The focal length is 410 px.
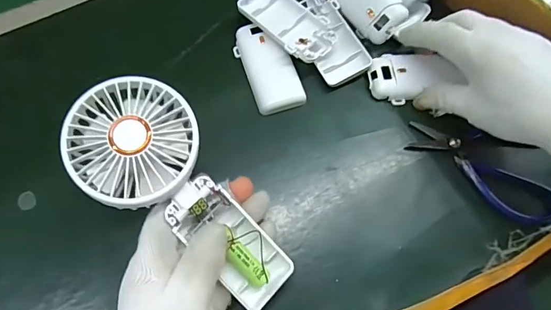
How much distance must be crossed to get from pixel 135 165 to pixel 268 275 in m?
0.121

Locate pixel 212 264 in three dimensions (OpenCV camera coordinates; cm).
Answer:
(-4.1, 7.0, 26.1)

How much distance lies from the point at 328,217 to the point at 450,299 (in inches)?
4.21

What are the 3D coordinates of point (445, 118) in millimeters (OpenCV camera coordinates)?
(147, -32, 379)

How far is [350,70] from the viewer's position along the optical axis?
0.383 meters

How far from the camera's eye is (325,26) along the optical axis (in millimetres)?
385

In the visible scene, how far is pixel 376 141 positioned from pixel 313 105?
6.4 cm

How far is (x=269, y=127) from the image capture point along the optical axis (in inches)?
14.68

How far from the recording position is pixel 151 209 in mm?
282

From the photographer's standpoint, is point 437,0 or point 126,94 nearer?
point 126,94

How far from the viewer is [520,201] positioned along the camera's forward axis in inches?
14.31

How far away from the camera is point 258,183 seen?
350mm

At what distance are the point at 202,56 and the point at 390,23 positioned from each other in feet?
0.578

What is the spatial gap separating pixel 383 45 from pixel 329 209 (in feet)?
0.554

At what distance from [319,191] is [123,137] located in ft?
0.561

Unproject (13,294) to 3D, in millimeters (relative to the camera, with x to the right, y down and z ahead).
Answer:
(-206, 110, 305)

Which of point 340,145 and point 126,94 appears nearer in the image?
point 126,94

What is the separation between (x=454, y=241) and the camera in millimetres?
344

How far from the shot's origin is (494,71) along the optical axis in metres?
0.311

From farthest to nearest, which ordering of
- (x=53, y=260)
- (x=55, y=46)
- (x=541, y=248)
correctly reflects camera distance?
1. (x=55, y=46)
2. (x=541, y=248)
3. (x=53, y=260)

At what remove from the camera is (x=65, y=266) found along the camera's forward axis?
0.319m

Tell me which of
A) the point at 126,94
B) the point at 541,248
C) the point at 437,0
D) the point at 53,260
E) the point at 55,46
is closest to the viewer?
the point at 126,94

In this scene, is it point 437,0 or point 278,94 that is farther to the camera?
point 437,0
